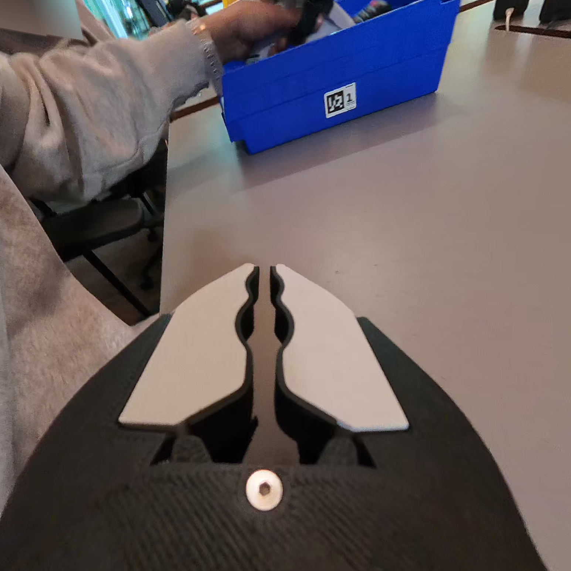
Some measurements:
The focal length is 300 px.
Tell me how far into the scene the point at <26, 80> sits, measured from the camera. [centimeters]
28.6

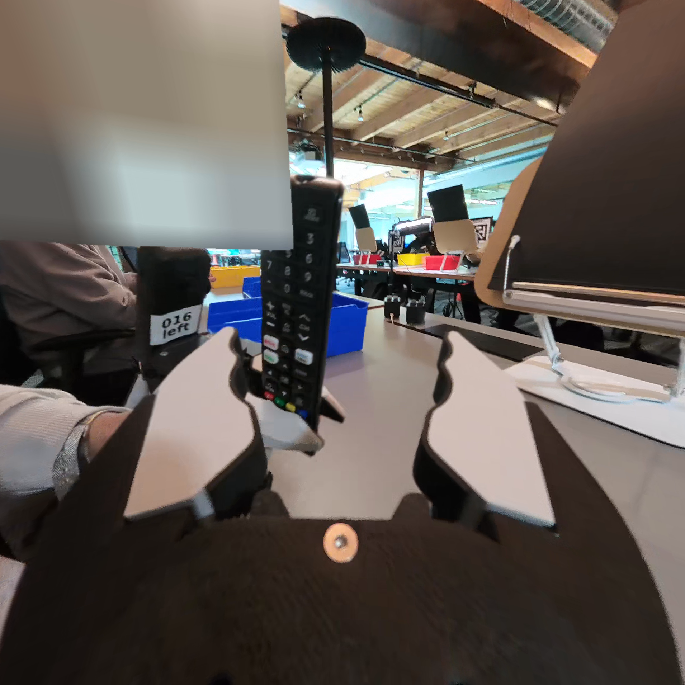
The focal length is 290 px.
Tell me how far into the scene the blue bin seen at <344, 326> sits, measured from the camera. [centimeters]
56.8

